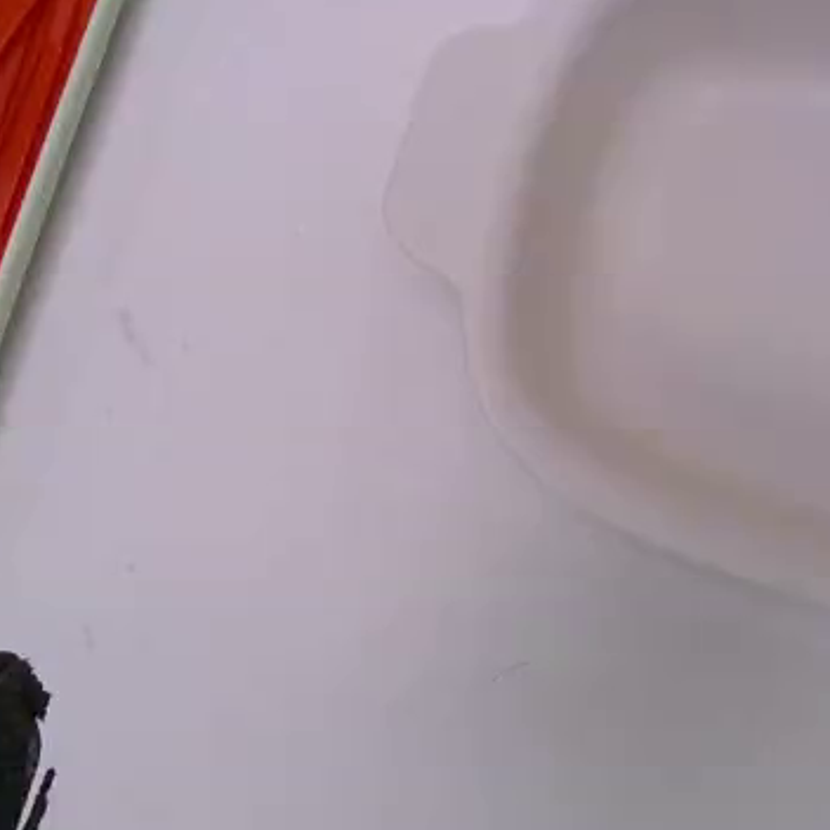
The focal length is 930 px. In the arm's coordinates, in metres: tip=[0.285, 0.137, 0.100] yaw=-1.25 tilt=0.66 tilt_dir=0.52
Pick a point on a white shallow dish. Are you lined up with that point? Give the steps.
White shallow dish: pixel (828, 232)
Going straight down, the gripper lands at: (571, 610)
Error right in the image ≈ 0.068 m
Error up in the image ≈ 0.092 m
Image right, in the arm's axes = (cos(yaw), sin(yaw)) = (cos(-1.25), sin(-1.25)) = (0.315, -0.949)
Image up, in the arm's axes = (-sin(yaw), cos(yaw)) = (0.949, 0.315)
Move = error right × image right + error up × image up = 0.068 × (0.315, -0.949) + 0.092 × (0.949, 0.315) = (0.109, -0.036) m
New position = tip + move = (0.285, 0.137) + (0.109, -0.036) = (0.394, 0.101) m
Distance to move = √(0.109² + (-0.036)²) = 0.115 m
Lined up (within 0.02 m)? 0.115 ≥ 0.02, so no
